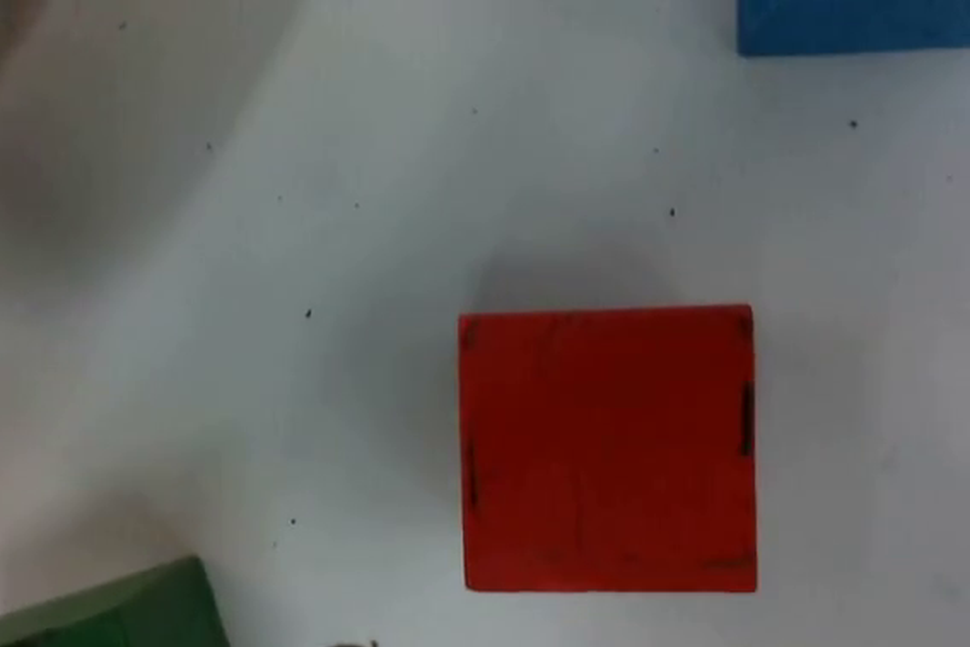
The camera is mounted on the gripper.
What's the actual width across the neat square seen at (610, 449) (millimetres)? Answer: Just about 49 mm.
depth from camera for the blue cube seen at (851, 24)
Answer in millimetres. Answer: Looks like 197 mm.
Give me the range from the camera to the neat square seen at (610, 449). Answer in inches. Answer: Around 7.0 in.
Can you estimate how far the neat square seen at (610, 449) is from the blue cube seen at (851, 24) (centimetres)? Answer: roughly 9.5 cm
